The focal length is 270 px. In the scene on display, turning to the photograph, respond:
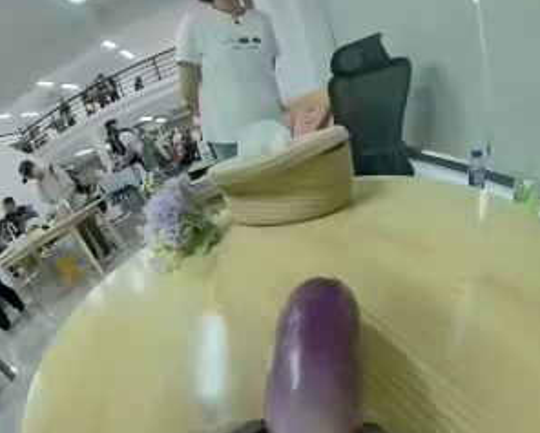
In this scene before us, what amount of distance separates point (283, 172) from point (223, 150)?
0.799m

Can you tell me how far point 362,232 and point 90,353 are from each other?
0.307 m

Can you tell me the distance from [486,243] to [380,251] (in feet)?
0.324

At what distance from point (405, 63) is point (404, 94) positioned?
14.2 centimetres

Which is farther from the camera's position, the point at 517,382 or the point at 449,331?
the point at 449,331

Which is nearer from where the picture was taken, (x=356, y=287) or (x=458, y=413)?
(x=458, y=413)

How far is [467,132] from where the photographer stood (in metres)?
1.086

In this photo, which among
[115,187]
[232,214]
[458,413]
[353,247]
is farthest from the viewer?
[115,187]

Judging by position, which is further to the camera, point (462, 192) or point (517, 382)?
point (462, 192)

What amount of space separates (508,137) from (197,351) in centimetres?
124.5

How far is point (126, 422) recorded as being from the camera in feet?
0.467

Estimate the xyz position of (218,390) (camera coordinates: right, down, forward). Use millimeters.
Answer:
(-36, 105, 149)

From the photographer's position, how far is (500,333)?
11.7 cm

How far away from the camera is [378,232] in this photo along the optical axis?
277 mm

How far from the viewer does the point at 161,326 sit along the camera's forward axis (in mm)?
237

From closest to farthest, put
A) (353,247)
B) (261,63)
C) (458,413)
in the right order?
(458,413)
(353,247)
(261,63)

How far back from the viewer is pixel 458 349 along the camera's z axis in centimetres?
11.8

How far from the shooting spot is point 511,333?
11.3cm

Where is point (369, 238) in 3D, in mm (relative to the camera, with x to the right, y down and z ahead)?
(101, 20, 271)

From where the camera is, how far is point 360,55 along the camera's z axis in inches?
52.31

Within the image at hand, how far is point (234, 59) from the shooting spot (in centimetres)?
99.7

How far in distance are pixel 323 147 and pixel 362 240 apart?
0.125 metres

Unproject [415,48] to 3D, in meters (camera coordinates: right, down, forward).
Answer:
(0.703, -0.918, 1.285)
